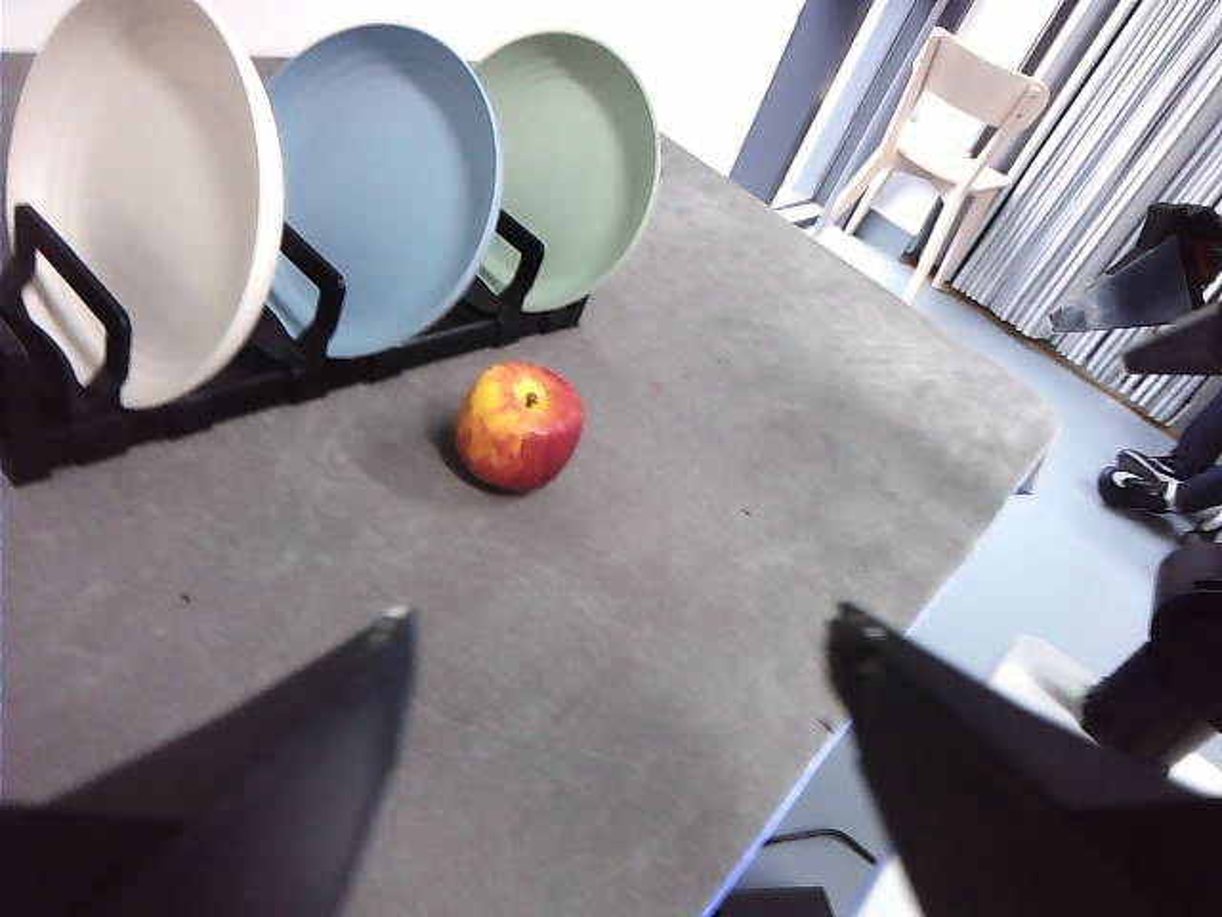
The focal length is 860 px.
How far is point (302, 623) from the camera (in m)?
0.405
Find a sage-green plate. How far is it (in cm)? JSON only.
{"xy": [575, 163], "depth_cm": 63.8}
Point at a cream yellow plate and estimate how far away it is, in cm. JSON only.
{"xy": [144, 191], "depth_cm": 45.9}
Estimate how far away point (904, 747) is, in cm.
10.6
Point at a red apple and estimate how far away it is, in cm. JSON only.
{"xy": [520, 428], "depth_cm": 47.9}
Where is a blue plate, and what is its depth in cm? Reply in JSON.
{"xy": [380, 184], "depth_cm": 53.3}
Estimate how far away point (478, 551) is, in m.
0.476
